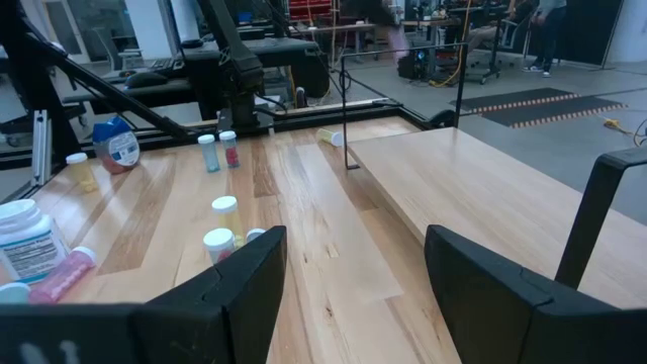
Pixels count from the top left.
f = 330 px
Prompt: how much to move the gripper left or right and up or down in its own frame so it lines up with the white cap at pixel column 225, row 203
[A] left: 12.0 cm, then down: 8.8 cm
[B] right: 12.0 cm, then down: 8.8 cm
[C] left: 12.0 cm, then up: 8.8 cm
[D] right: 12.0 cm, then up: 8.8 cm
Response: [A] left: 12.0 cm, then down: 8.8 cm

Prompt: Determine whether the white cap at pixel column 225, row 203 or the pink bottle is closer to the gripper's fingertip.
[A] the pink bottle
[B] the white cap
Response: [B] the white cap

